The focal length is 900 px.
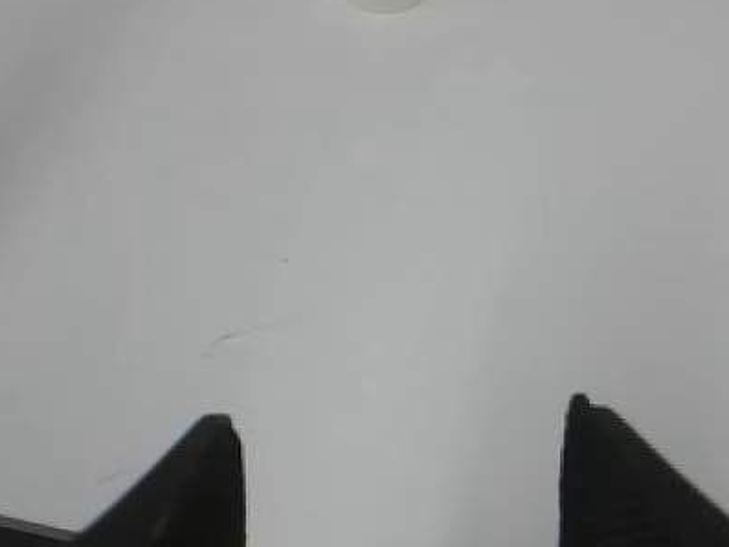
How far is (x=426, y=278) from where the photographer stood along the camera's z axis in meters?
0.409

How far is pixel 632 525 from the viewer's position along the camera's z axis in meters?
0.096

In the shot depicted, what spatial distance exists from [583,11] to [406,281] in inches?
8.26

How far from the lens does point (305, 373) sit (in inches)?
15.15

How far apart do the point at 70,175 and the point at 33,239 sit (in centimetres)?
4.1

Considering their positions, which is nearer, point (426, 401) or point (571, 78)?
point (426, 401)

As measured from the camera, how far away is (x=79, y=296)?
1.365 ft

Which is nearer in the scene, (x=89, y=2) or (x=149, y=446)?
(x=149, y=446)

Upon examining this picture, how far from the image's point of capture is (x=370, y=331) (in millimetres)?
395

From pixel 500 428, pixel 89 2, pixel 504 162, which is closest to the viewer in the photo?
pixel 500 428

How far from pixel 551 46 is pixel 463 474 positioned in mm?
255

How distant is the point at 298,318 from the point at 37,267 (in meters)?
0.127

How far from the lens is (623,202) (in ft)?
1.400

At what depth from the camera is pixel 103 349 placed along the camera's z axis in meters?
0.399

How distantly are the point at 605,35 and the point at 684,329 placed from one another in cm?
19.1

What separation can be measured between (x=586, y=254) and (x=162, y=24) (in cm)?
27.7

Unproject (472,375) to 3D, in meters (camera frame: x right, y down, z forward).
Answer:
(0.046, 0.043, 0.378)

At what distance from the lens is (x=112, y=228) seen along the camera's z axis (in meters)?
0.438

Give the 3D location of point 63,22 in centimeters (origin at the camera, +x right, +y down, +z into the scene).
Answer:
(-17.1, -14.3, 52.7)

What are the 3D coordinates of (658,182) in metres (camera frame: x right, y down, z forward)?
(0.143, -0.044, 0.432)

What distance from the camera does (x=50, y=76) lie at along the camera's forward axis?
1.648 ft

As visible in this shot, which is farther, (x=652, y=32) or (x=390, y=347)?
(x=652, y=32)

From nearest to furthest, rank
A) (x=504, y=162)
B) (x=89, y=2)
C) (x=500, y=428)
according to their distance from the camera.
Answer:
(x=500, y=428) < (x=504, y=162) < (x=89, y=2)
